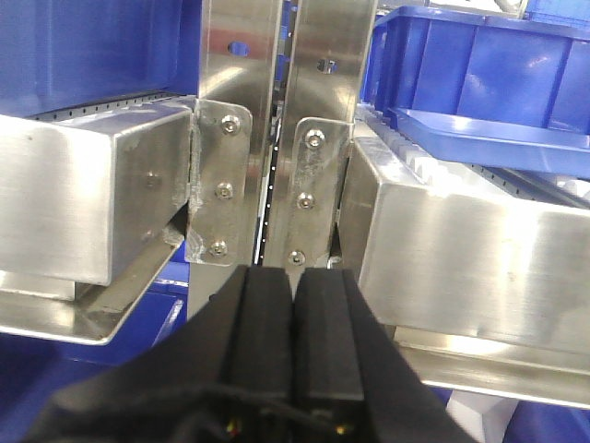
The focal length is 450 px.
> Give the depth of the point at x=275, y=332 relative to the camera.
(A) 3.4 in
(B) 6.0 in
A
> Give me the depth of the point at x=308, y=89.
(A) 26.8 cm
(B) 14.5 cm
A
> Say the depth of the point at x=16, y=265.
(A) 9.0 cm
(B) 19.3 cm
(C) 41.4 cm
B
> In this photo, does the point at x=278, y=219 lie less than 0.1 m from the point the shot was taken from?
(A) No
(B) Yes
A
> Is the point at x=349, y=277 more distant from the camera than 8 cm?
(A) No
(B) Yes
B
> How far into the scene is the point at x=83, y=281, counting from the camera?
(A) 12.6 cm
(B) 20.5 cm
B
